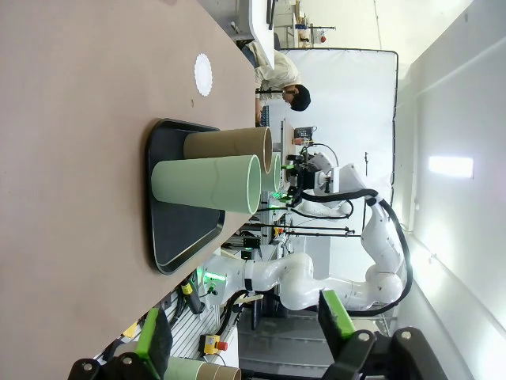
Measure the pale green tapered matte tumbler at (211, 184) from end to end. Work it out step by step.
Actual size ≈ 16.3 cm
Edge pixels: (151, 184), (260, 184)
Size in pixels = 260 - 151 = 109 px
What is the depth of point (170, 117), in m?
0.471
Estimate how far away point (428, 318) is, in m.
2.714
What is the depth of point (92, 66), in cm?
26.9
